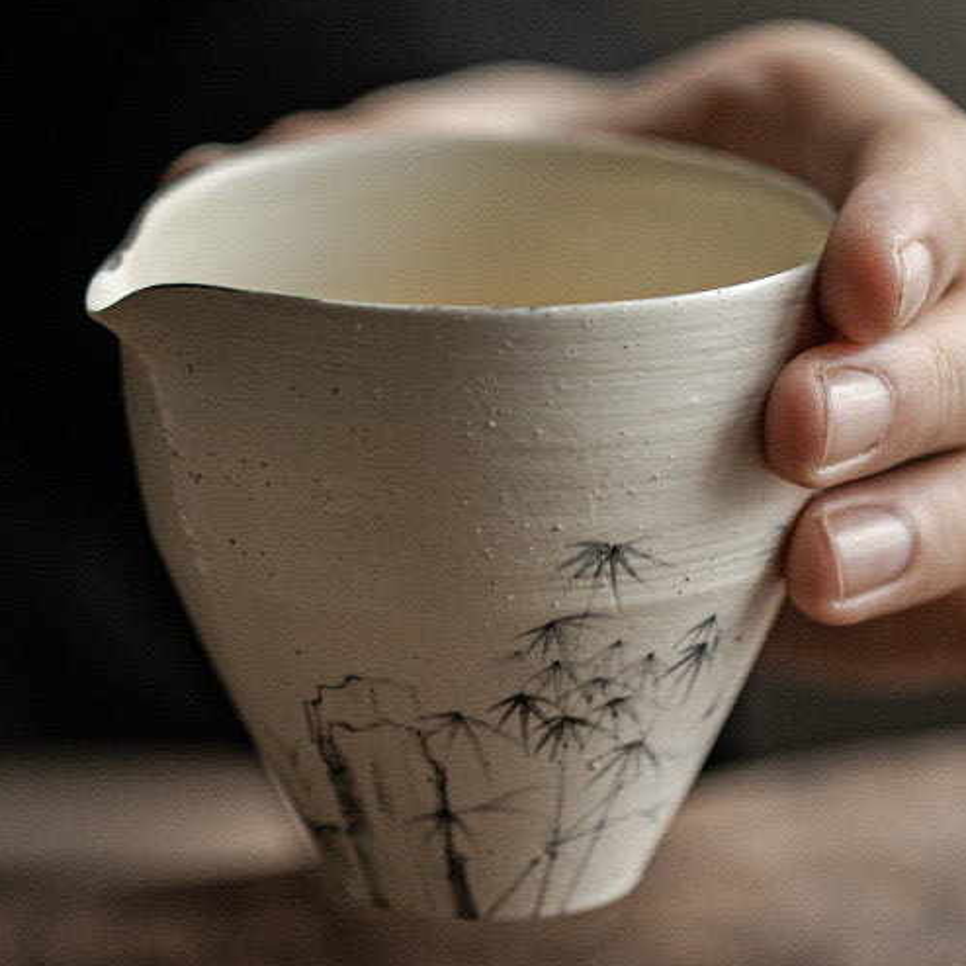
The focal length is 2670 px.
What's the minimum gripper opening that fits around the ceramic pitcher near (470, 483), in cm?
9.3 cm
